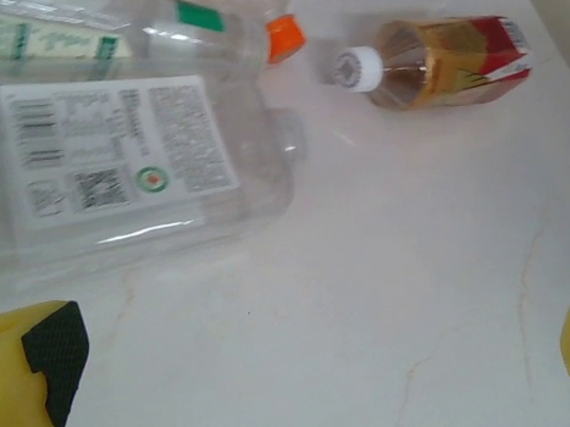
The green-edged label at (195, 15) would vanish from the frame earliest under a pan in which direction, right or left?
right

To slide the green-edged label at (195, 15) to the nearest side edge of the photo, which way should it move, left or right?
left

